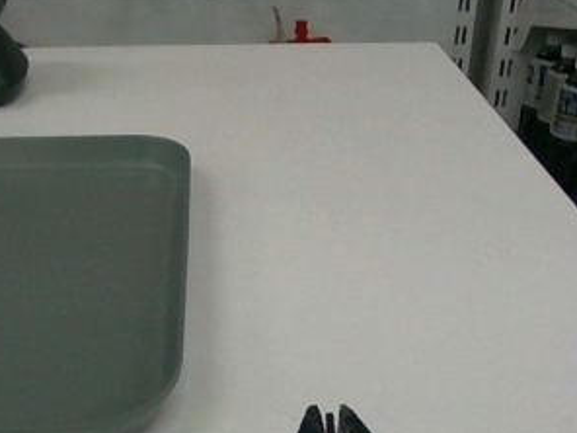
Operator: From where the camera is, is point 266,314 the more distant one compared to point 394,416?
Robot: Yes.
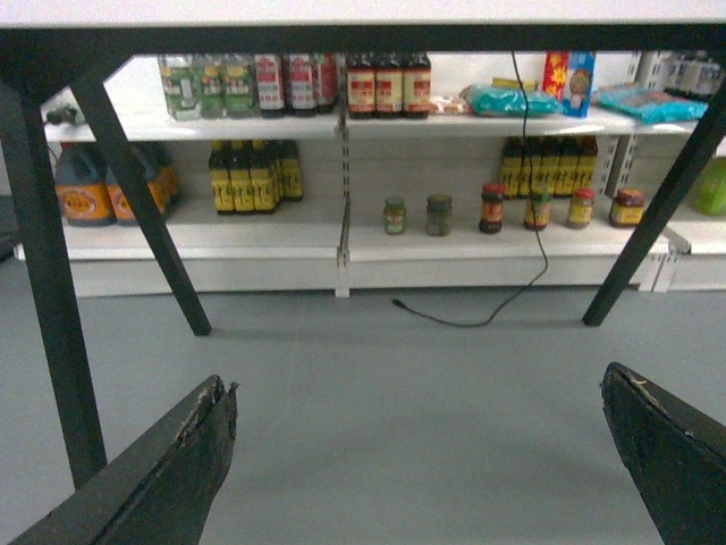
Operator: From where the camera is, is point 643,379 the more distant one compared to point 565,204?
Robot: No.
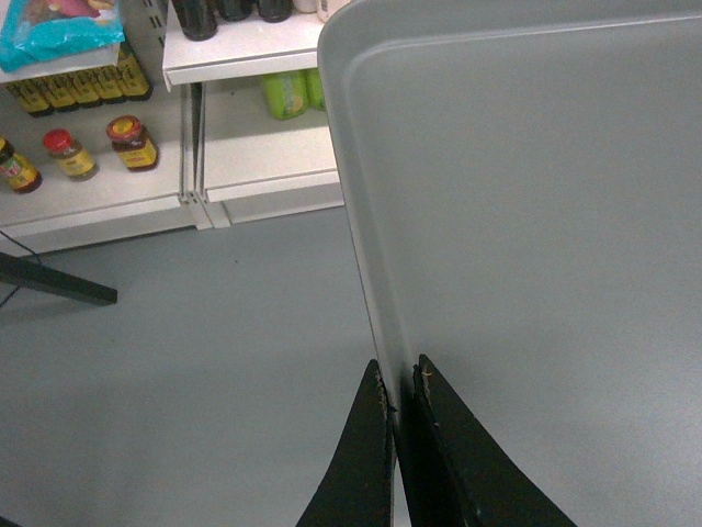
Operator: From where the camera is, is the low white shelf board near 100,199 the more distant one compared to point 543,205?
Robot: Yes.
